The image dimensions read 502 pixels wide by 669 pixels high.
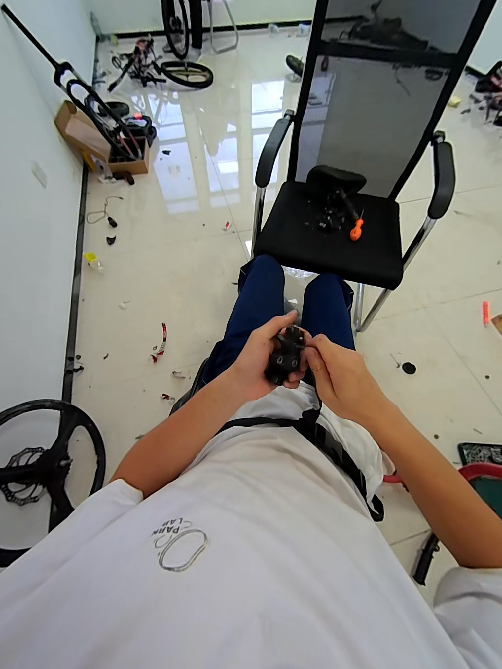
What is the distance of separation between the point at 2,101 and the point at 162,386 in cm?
148.5

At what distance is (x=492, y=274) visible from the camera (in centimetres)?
134.6

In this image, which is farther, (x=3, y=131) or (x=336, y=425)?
(x=3, y=131)

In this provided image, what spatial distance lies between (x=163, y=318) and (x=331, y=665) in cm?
124.3

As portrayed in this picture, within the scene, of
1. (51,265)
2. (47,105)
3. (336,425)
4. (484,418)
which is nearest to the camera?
(336,425)

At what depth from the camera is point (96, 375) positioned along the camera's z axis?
3.444ft

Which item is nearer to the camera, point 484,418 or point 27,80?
point 484,418

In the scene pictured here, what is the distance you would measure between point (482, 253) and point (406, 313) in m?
0.596

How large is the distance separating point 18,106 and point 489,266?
2580 millimetres

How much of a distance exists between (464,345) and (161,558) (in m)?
1.408

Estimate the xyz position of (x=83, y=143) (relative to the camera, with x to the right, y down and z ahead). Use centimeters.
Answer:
(-115.4, -131.8, 164.2)

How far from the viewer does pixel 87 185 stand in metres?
1.698

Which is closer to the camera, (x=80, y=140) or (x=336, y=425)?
(x=336, y=425)

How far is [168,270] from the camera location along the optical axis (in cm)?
132.8

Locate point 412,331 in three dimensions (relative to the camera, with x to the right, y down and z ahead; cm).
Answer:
(78.3, -1.4, 115.5)

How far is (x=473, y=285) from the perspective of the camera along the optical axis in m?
1.319

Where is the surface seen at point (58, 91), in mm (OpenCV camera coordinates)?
(-1204, -1520, 1489)

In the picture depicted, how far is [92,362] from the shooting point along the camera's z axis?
1079 mm

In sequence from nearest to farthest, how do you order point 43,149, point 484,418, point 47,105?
point 484,418, point 43,149, point 47,105

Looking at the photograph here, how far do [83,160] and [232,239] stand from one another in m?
1.317

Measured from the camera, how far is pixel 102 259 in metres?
1.305

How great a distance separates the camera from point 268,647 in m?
0.165

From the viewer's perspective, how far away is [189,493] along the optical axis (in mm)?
278
